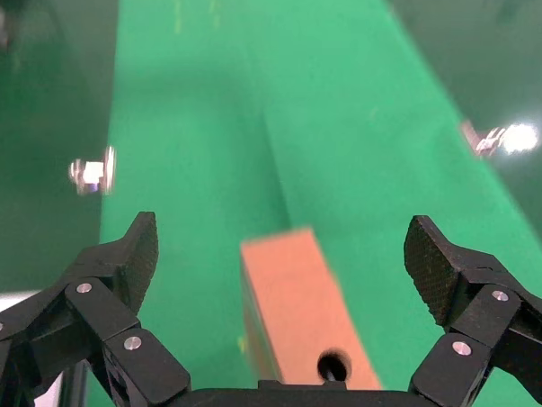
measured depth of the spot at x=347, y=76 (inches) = 27
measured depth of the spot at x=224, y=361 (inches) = 18
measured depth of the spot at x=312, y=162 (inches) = 23
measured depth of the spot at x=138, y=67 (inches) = 29
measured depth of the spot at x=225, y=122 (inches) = 25
